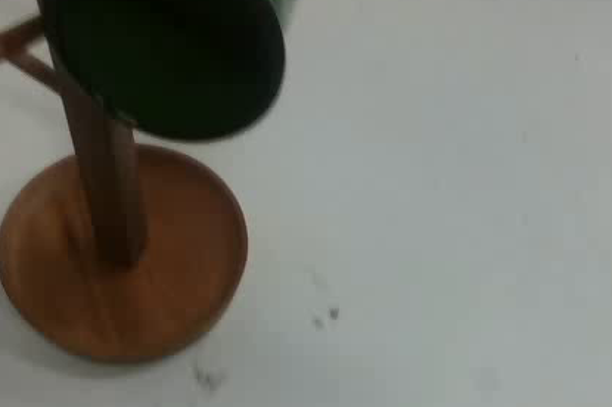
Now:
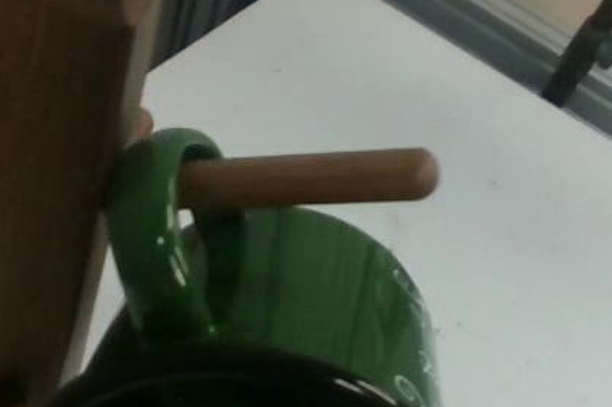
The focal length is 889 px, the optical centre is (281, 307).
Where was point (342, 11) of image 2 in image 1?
out of view
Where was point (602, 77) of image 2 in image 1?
out of view
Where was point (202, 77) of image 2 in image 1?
out of view
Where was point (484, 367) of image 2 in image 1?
[453, 12]
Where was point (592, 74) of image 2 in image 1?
out of view
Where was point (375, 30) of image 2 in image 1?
out of view
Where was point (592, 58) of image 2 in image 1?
out of view
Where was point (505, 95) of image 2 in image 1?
out of view
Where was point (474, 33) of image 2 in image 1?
out of view
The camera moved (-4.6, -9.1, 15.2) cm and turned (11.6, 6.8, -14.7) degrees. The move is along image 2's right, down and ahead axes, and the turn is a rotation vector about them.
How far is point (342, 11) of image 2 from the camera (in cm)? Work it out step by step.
Same point in image 1: out of view, so can't triangulate
Depth ≈ 77.8 cm
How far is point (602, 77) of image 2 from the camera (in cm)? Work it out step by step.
Same point in image 1: out of view, so can't triangulate
Depth ≈ 93.6 cm
